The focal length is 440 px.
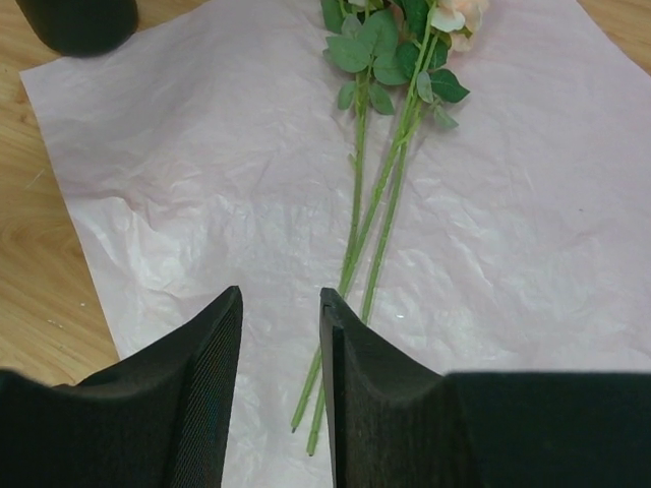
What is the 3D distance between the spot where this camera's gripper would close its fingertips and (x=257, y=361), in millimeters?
182

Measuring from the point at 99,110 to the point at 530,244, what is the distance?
38.6 cm

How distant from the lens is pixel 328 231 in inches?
13.84

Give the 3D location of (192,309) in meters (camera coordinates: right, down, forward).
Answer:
(-0.099, 0.049, 0.319)

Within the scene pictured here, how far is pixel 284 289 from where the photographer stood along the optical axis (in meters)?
0.333

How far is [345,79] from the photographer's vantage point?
0.408 metres

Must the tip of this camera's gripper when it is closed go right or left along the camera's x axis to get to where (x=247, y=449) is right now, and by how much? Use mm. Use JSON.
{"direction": "left", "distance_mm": 38}

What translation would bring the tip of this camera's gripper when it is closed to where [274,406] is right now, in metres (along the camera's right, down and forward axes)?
(-0.021, 0.095, 0.156)

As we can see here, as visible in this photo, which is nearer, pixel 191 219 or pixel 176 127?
pixel 191 219

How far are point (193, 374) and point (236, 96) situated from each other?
1.166 ft

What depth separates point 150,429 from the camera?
55 millimetres

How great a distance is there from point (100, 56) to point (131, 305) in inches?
9.88

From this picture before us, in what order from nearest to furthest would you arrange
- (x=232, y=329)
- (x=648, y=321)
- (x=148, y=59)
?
1. (x=232, y=329)
2. (x=648, y=321)
3. (x=148, y=59)

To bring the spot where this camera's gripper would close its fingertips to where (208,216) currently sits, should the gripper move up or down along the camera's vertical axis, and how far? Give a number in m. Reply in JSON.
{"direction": "up", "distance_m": 0.041}

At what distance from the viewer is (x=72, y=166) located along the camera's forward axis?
34.5 cm

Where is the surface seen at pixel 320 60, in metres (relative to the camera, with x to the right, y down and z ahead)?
(-0.005, -0.175, 0.416)

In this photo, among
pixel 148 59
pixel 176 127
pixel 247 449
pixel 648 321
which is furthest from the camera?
pixel 148 59

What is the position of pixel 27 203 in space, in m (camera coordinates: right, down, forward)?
(-0.246, -0.033, 0.344)

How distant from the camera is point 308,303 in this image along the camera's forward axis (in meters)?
0.331

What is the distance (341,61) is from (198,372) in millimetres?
353

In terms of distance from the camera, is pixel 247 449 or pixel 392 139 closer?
pixel 247 449

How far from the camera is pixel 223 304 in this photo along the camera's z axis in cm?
12.3

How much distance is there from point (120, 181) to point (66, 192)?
1.62 inches

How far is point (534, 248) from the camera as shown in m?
0.355

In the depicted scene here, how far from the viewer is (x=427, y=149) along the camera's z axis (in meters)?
0.387

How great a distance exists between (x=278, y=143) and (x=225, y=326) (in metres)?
0.289

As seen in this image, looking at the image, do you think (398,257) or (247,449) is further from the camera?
(398,257)
